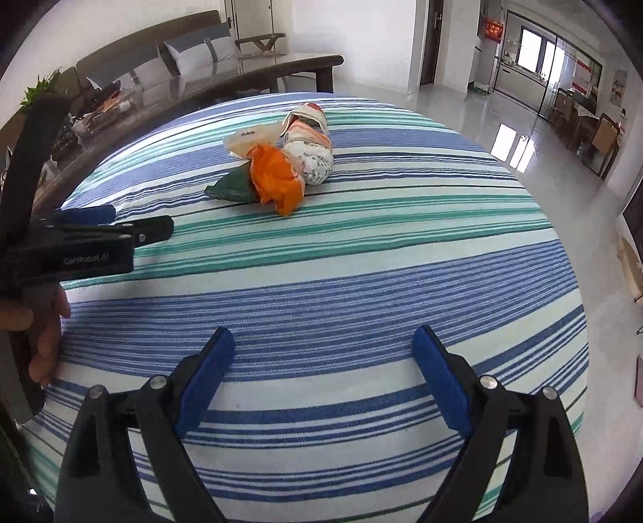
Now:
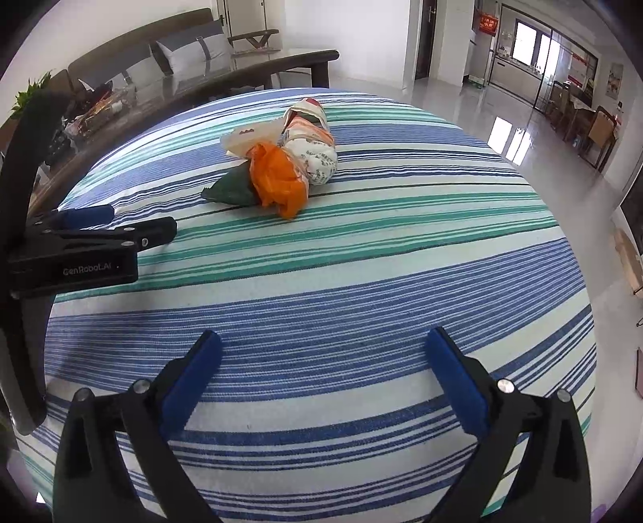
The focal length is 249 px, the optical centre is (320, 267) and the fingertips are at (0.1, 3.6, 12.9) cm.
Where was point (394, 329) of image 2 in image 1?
[380, 317]
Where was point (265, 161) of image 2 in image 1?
[264, 162]
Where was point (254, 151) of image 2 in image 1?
[254, 151]
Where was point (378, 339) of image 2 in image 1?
[364, 327]
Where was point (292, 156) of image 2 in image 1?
[290, 157]
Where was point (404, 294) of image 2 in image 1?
[391, 286]
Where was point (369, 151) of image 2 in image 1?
[365, 154]
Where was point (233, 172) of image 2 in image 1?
[235, 172]
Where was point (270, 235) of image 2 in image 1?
[267, 230]
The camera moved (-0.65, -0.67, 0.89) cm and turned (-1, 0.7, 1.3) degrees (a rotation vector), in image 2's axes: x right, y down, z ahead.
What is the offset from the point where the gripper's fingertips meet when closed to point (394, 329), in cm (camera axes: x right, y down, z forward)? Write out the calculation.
In image 1: (380, 317)
Lens distortion: small
Corrected for the turn = (380, 317) rotated by (1, -0.7, -1.3) degrees = (378, 311)
Disparity in y = 311 - 329 = -18 px
Pixels from centre = 311 - 267 = 44 px
Depth = (focal length · move down - pixels from centre · move ahead) / disparity = (249 · (-0.67) - 44 · 0.89) / (-18) = (-166.83 - 39.16) / (-18) = -205.99 / (-18) = 11.4 cm
Right of the camera ≈ 3.6 cm
Down from the camera ≈ 3.0 cm
From the fingertips = (right, down, depth) - fingertips = (3.6, 3.0, 11.4) - (0.1, 3.6, 12.9) = (3.5, -0.6, -1.5) cm
If I closed now, would that point be between the fingertips? maybe
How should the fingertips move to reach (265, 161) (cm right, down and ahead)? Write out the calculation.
In image 1: (264, 162)
Lens distortion: small
Corrected for the turn = (264, 162) rotated by (1, -0.7, -1.3) degrees = (258, 158)
Disparity in x = 258 - 265 = -7 px, too small to triangulate
Depth ≈ 14.1 cm
Right of the camera ≈ -3.4 cm
Down from the camera ≈ -6.5 cm
From the fingertips = (right, down, depth) - fingertips = (-3.4, -6.5, 14.1) - (0.1, 3.6, 12.9) = (-3.5, -10.1, 1.2) cm
If I closed now, would that point be between the fingertips? no
